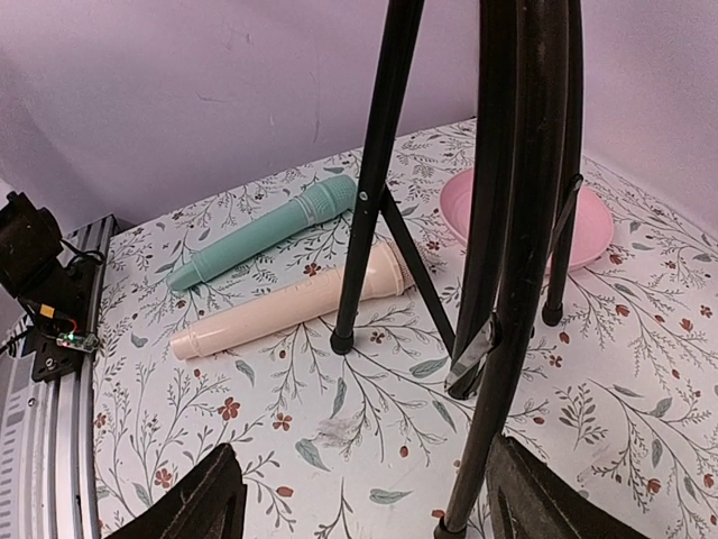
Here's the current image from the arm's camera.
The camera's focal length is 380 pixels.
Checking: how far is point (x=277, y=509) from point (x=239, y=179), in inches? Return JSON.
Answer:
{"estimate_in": 20.6}
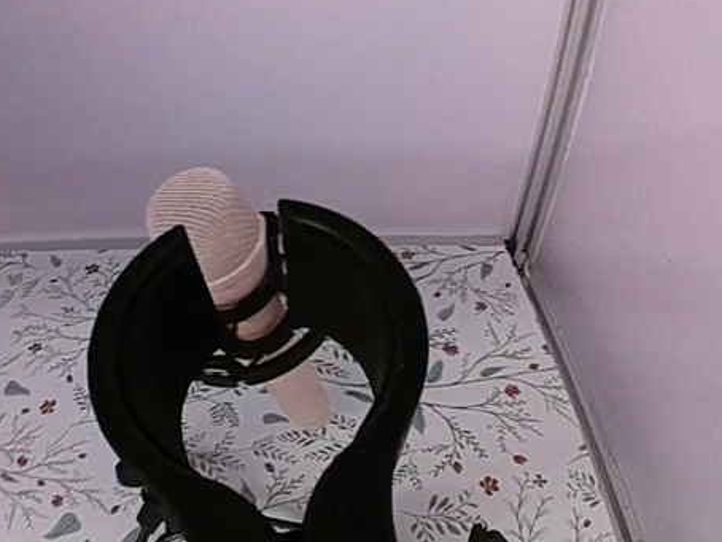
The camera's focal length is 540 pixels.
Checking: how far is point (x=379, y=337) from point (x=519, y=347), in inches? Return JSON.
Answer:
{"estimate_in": 18.4}
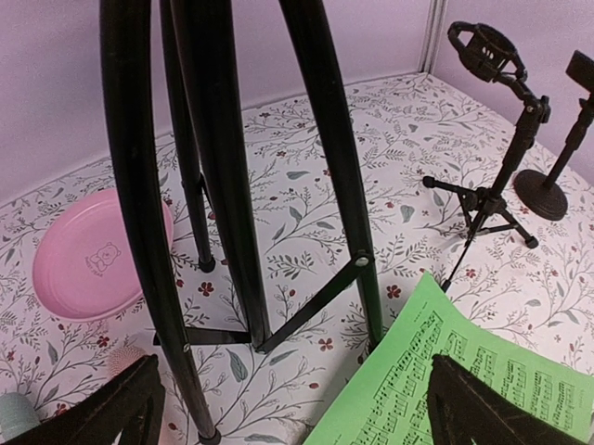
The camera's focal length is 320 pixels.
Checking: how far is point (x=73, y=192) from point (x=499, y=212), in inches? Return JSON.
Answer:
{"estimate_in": 23.9}
